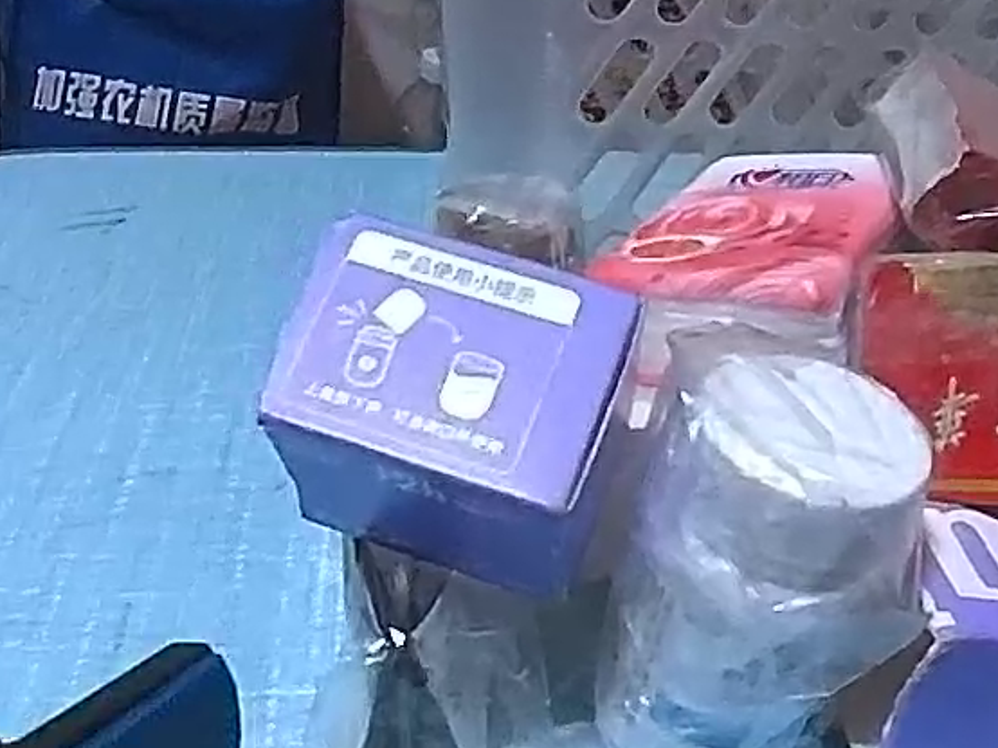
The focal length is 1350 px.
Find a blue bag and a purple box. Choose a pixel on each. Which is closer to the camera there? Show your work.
Blue bag: pixel (143, 18), depth ≈ 83.7 cm
Purple box: pixel (444, 393), depth ≈ 19.7 cm
Compare the depths: 19.7 < 83.7
Closer to the camera: purple box
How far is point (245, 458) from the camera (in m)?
0.306
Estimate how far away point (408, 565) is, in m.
0.212
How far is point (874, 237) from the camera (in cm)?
27.4
